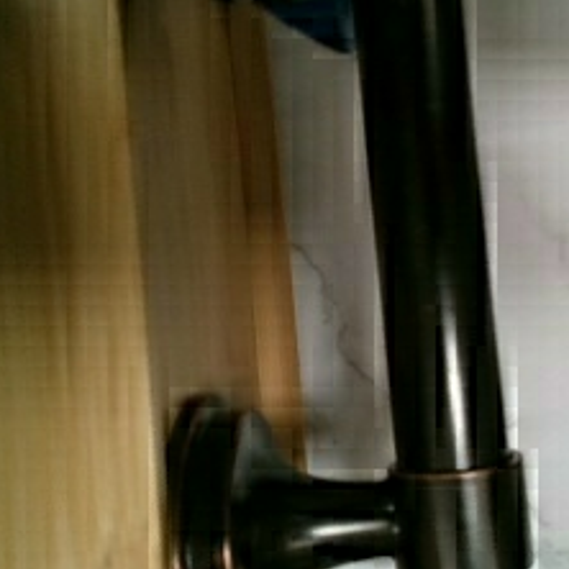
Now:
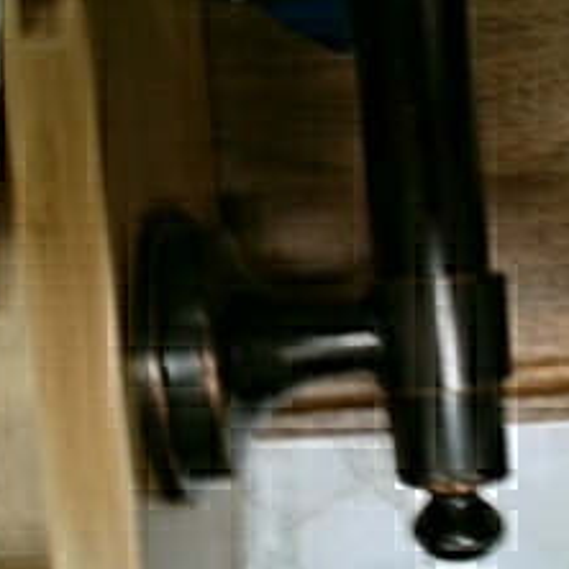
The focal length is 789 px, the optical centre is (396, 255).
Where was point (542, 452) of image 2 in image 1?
out of view
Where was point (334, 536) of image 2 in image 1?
out of view
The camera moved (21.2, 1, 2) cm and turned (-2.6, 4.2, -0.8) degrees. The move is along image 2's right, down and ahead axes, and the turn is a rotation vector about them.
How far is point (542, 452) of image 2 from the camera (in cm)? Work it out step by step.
Match in image 1: out of view, so can't triangulate
Estimated depth ≈ 22.3 cm
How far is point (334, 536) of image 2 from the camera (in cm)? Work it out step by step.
Match in image 1: out of view, so can't triangulate
Estimated depth ≈ 22.1 cm
